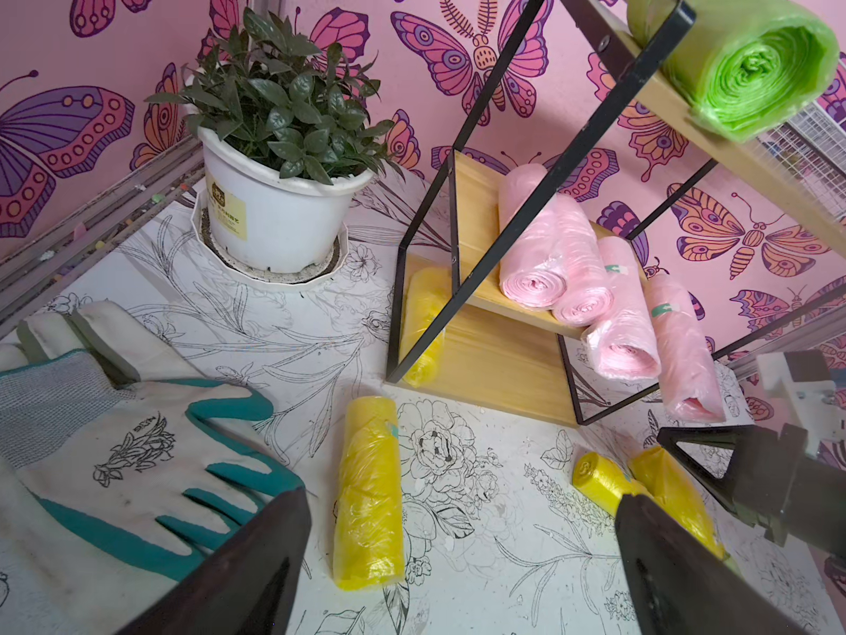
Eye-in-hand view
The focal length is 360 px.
Query: To put a marker next to the teal-fingered glove on the side farthest from the labelled yellow roll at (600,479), should it go on the left or right of the teal-fingered glove in the photo?
Result: left
Query: Which edge should a side-to-side scan start from, right or left, if the labelled yellow roll is meant to come ahead of the teal-fingered glove?
Result: right
Query: Would `dist(the labelled yellow roll) < dist(the teal-fingered glove)` evaluate to true, with dist measured from the camera?
Result: no
